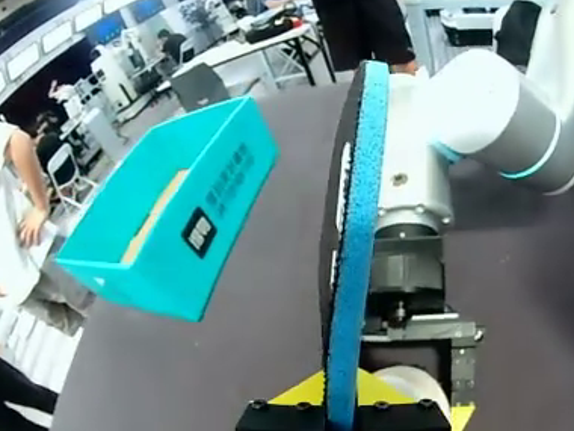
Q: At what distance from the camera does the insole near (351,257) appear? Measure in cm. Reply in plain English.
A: The insole near (351,257) appears at a camera distance of 7.5 cm.
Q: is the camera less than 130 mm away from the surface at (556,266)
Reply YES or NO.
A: NO
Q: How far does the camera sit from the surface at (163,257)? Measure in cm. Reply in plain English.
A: The camera is separated from the surface at (163,257) by 38.4 cm.
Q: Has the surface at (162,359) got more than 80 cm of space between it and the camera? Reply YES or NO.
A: NO
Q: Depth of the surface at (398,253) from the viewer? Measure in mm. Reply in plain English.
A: The distance from the camera to the surface at (398,253) is 206 mm.
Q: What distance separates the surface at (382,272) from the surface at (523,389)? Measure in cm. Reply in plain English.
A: Between the surface at (382,272) and the surface at (523,389), the distance is 19.5 cm.
